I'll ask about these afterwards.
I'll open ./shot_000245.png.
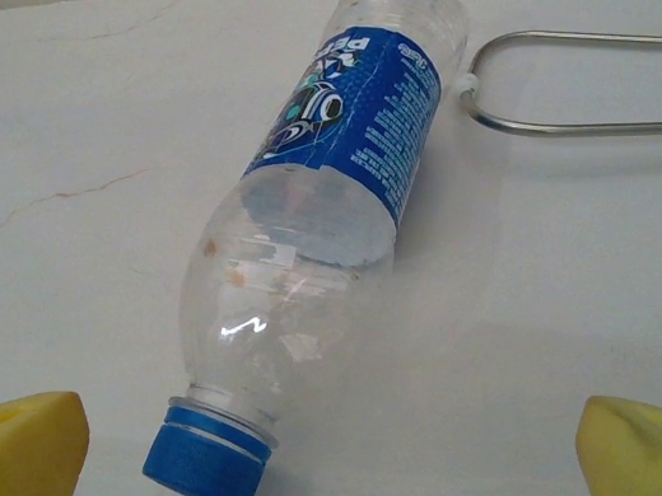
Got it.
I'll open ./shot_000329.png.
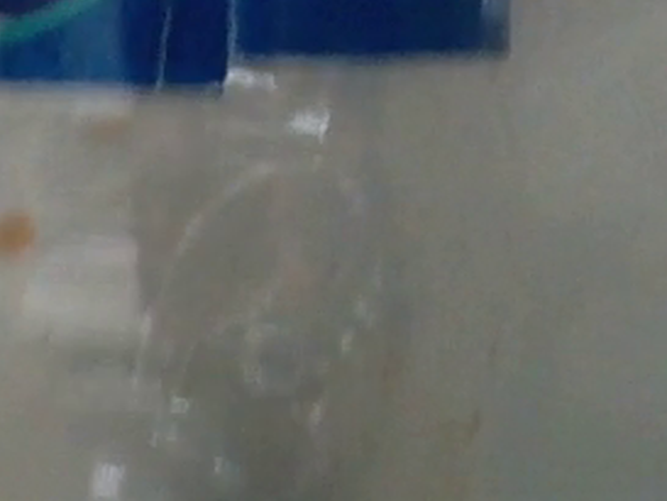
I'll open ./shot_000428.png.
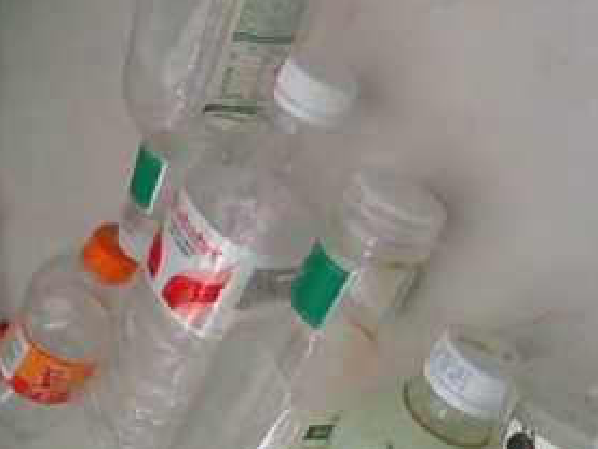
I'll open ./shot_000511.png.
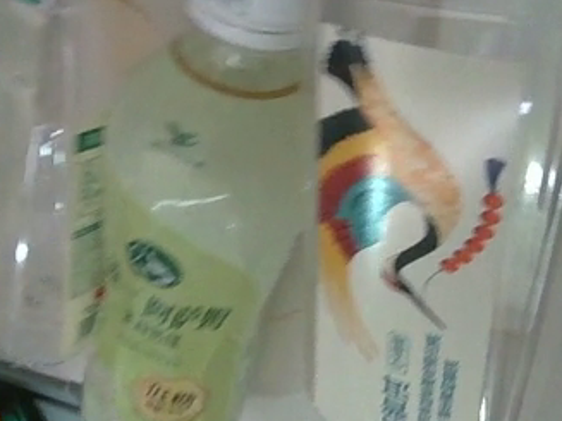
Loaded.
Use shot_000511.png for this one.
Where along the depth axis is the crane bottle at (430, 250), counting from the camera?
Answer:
It's roughly 12.7 centimeters from the lens.
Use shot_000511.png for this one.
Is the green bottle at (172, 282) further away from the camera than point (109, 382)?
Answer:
no
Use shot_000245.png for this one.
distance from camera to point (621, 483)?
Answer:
Somewhere near 8.3 centimeters.
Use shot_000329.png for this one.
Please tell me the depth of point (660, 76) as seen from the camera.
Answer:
Roughly 11.9 centimeters from the viewpoint.
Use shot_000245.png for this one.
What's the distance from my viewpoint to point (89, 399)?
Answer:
Maybe 18.3 centimeters.
